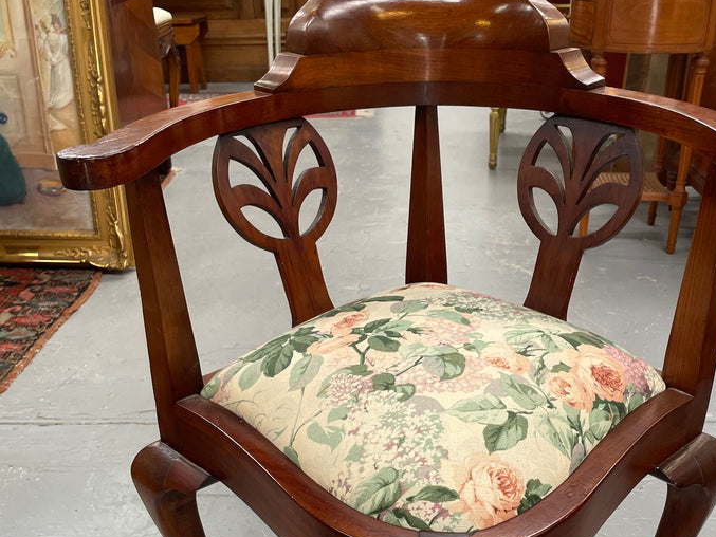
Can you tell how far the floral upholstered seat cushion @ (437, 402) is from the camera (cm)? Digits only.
136.4
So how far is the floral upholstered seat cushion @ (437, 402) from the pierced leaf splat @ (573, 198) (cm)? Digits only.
41.8
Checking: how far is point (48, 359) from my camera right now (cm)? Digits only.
265.8
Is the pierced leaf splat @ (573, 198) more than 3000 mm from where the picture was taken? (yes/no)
No
